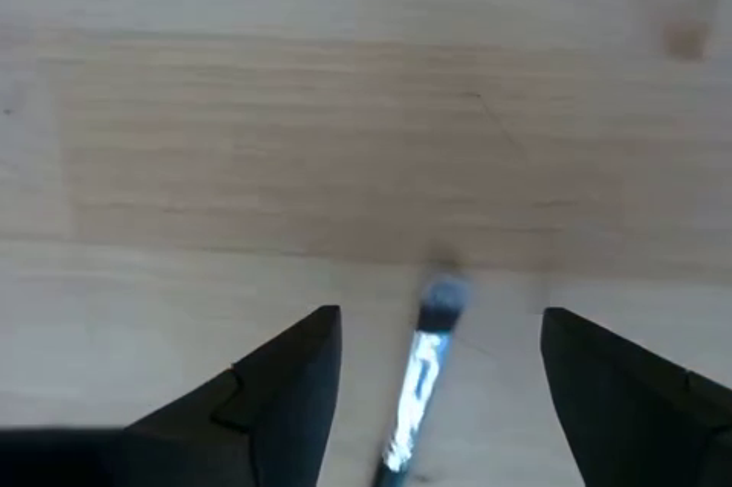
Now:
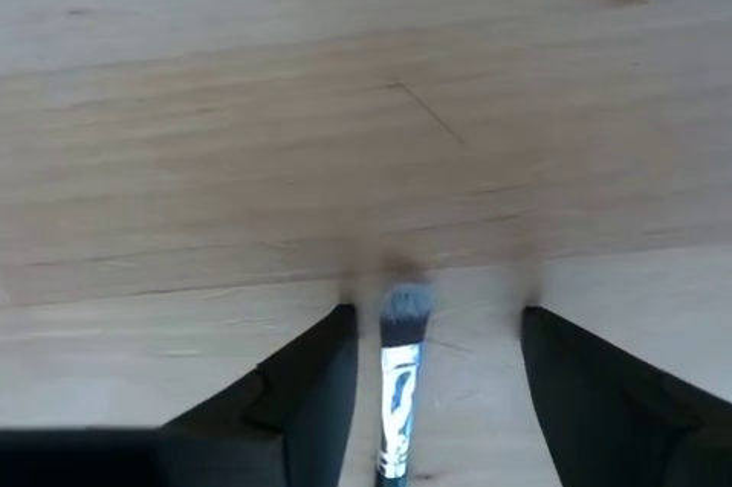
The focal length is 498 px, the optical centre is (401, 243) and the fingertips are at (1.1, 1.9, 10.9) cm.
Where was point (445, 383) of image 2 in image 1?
[462, 380]
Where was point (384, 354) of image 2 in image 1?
[415, 340]
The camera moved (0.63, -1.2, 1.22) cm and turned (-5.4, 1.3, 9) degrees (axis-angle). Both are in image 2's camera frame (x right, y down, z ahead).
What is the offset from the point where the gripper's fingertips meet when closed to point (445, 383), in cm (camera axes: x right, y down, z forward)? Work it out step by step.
Same point in image 1: (462, 380)
Lens distortion: small
Without the rotation = (462, 380) rotated by (5.4, -1.3, -9) degrees = (466, 321)
Shift in y = 321 - 383 = -62 px
Pixels from centre = 321 - 243 = 78 px
Depth = (focal length × move down - pixels from centre × move ahead) / shift = (498 × (-1.2) - 78 × 1.22) / (-62) = (-597.6 - 95.16) / (-62) = -692.76 / (-62) = 11.2 cm
Right of the camera = (x - centre x) × depth / focal length = (445 - 401) × 11.2 / 498 = 1.0 cm
Down from the camera = (y - centre y) × depth / focal length = (383 - 243) × 11.2 / 498 = 3.1 cm
Offset = (right, down, depth) - fingertips = (1.0, 3.1, 11.2) - (1.1, 1.9, 10.9) = (-0.1, 1.2, 0.3) cm
Between the fingers? maybe
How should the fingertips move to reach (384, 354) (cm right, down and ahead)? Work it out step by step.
Same point in image 1: (415, 340)
Lens distortion: small
Without the rotation = (415, 340) rotated by (5.4, -1.3, -9) degrees = (415, 290)
Shift in y = 290 - 354 = -64 px
Pixels from centre = 290 - 243 = 47 px
Depth = (focal length × move down - pixels from centre × move ahead) / shift = (498 × (-1.2) - 47 × 1.22) / (-64) = (-597.6 - 57.34) / (-64) = -654.94 / (-64) = 10.2 cm
Right of the camera = (x - centre x) × depth / focal length = (384 - 401) × 10.2 / 498 = -0.3 cm
Down from the camera = (y - centre y) × depth / focal length = (354 - 243) × 10.2 / 498 = 2.3 cm
Offset = (right, down, depth) - fingertips = (-0.3, 2.3, 10.2) - (1.1, 1.9, 10.9) = (-1.4, 0.4, -0.7) cm
Between the fingers? yes
